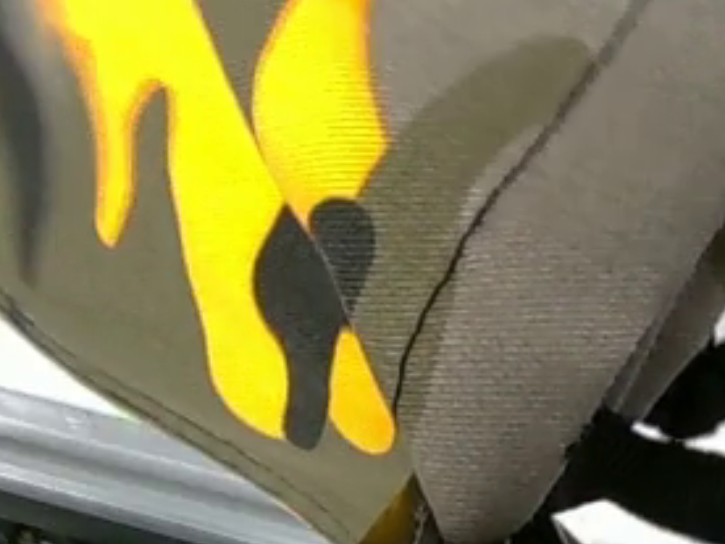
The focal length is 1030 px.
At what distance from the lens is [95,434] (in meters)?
0.367

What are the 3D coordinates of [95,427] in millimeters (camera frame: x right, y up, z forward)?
(-89, -53, 363)

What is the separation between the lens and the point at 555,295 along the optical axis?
11.6 cm

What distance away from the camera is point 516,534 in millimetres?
114

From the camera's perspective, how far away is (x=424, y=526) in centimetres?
11.6

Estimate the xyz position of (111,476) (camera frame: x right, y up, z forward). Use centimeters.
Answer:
(-8.8, -7.4, 37.8)

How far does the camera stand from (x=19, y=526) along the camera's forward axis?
1.235 ft

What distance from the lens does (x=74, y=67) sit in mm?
221

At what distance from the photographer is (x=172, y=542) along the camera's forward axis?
1.197ft

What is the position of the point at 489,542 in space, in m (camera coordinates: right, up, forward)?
(0.015, -0.031, 0.115)

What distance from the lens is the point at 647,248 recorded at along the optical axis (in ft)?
0.390

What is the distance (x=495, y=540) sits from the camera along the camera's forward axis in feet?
0.379
